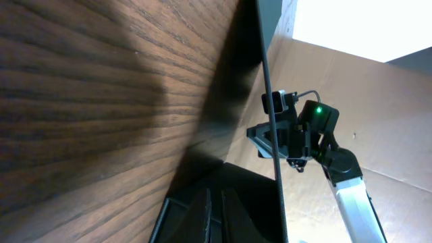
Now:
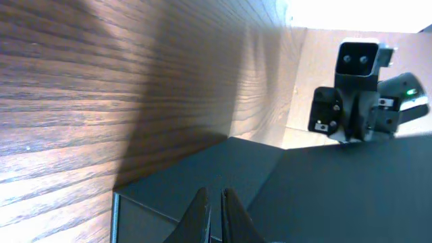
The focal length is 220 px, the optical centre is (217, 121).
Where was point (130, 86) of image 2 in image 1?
[188, 98]
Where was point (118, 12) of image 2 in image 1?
[200, 19]
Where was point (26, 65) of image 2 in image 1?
[124, 78]
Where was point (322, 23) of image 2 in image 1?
[308, 38]
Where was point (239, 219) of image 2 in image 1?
on the gripper
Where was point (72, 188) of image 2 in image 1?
[124, 214]
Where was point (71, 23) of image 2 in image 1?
[167, 30]
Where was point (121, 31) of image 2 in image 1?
[197, 39]
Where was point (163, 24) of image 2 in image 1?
[223, 33]
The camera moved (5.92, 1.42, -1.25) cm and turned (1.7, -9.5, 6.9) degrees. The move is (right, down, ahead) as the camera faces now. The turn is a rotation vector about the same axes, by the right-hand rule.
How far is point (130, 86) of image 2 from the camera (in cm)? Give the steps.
Same point in image 1: (188, 98)
Lens distortion: small
With the camera's turn undone = (188, 98) rotated by (-1.7, 9.5, -6.9) degrees = (222, 106)
Disparity in x = 222 − 130 = 92 px
Pixels from centre = 222 − 217 = 5 px
Depth = (focal length × move right − pixels from centre × move ahead) ÷ disparity = (220 × 5.92 − 5 × (-1.25)) ÷ 92 = (1302.4 − (-6.25)) ÷ 92 = 1308.65 ÷ 92 = 14.2 cm
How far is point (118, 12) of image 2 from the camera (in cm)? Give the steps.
Same point in image 1: (200, 19)
Lens distortion: small
With the camera's turn undone = (200, 19) rotated by (-1.7, 9.5, -6.9) degrees = (225, 28)
Disparity in x = 225 − 118 = 107 px
Pixels from centre = 225 − 217 = 8 px
Depth = (focal length × move right − pixels from centre × move ahead) ÷ disparity = (220 × 5.92 − 8 × (-1.25)) ÷ 107 = (1302.4 − (-10)) ÷ 107 = 1312.4 ÷ 107 = 12.3 cm
